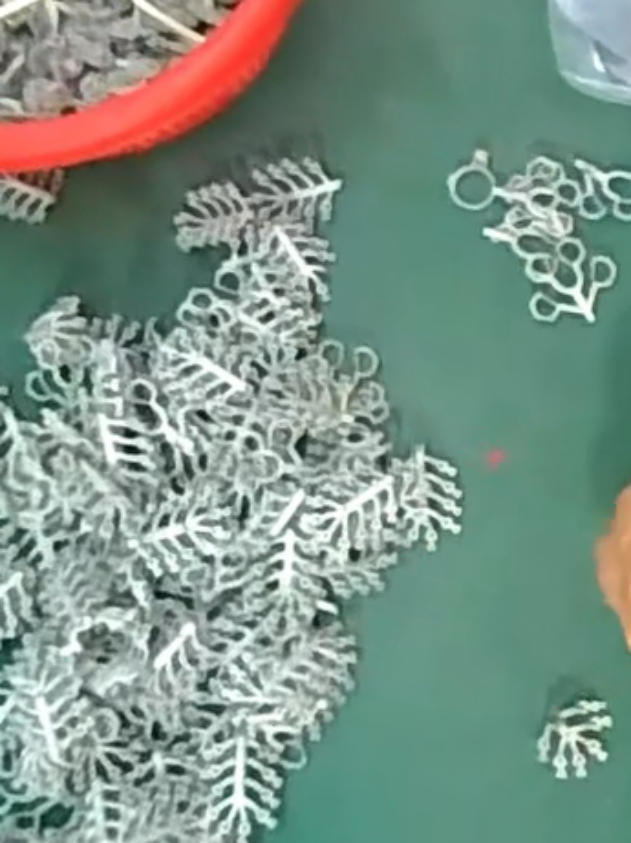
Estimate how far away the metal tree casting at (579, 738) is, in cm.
40.6
